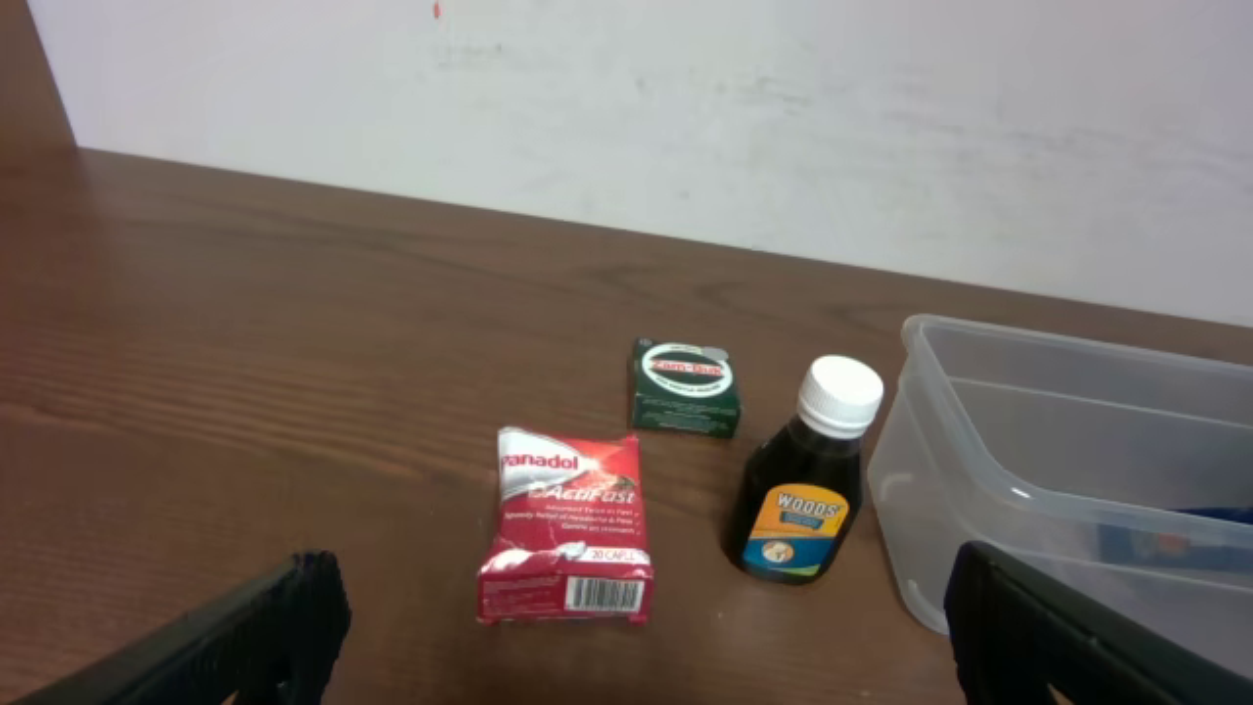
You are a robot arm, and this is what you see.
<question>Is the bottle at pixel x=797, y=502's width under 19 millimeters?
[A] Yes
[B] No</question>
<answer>B</answer>
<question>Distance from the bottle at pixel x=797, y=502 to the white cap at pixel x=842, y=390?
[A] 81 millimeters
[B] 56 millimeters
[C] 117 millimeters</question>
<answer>B</answer>
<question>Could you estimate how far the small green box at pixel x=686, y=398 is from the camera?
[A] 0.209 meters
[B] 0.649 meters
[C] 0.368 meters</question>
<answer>C</answer>
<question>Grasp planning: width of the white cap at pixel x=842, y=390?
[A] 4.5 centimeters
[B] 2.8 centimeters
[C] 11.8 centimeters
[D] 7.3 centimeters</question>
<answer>B</answer>
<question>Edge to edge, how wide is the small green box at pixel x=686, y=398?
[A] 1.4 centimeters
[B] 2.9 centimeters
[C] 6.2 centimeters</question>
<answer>C</answer>
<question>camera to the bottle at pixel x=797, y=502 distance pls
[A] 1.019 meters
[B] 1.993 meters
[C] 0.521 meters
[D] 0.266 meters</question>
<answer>D</answer>
